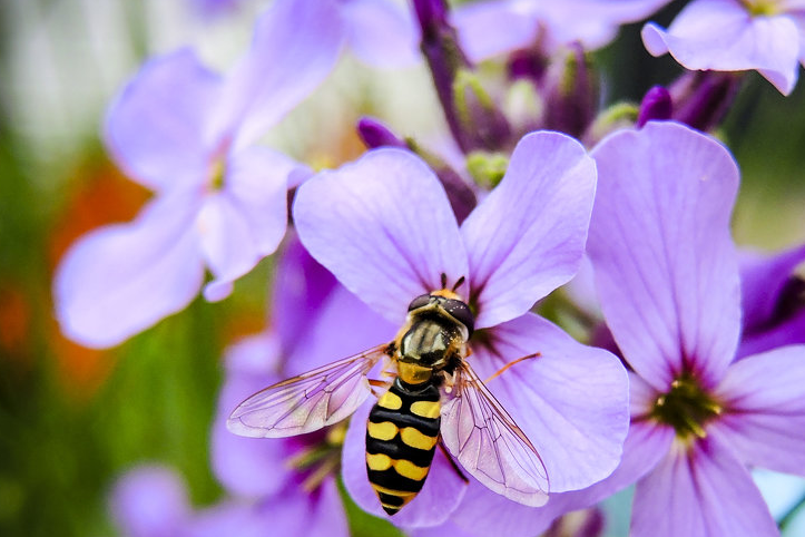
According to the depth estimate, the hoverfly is 4.2 cm from the camera.
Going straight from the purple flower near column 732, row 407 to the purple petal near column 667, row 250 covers 0.7 cm.
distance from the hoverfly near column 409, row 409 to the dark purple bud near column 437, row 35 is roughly 2.1 cm
